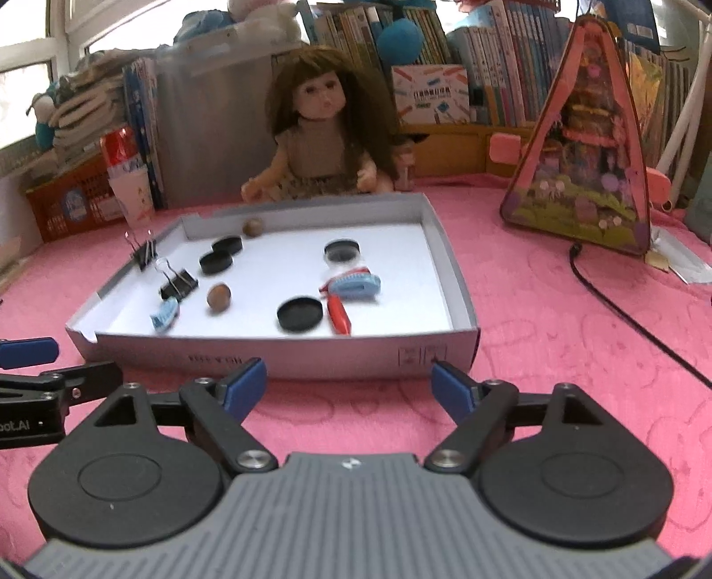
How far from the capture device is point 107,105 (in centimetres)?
41.0

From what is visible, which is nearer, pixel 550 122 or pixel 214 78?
pixel 550 122

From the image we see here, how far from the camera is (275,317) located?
0.792 ft

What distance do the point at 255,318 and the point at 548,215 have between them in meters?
0.307

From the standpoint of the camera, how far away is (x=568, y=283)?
0.242 m

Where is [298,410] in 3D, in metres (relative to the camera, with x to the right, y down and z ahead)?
(-0.029, 0.069, 0.172)

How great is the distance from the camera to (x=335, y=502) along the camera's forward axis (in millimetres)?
45

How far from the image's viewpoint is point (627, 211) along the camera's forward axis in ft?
0.825

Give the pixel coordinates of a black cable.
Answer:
[632,320]

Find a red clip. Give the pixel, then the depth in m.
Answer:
(339, 316), 0.224 m

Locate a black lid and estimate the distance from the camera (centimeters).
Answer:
(299, 313), 23.5 centimeters

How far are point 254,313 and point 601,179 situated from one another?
1.178ft

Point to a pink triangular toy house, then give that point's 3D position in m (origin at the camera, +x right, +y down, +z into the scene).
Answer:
(588,147), at (0.243, -0.140, 0.257)

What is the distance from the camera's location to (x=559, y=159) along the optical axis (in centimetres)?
27.9

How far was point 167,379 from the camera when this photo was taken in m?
0.191

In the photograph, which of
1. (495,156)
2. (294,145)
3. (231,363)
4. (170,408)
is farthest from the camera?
(294,145)

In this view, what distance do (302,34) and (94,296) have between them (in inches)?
20.06

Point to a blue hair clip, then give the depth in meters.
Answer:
(163, 313), 0.235 meters

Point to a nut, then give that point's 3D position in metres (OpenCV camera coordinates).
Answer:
(219, 296), at (-0.104, 0.010, 0.248)

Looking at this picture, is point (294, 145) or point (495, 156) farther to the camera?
point (294, 145)

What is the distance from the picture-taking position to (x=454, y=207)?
39.7 cm

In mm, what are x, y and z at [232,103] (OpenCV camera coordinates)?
(-193, -292, 459)

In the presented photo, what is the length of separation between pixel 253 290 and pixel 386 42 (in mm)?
415
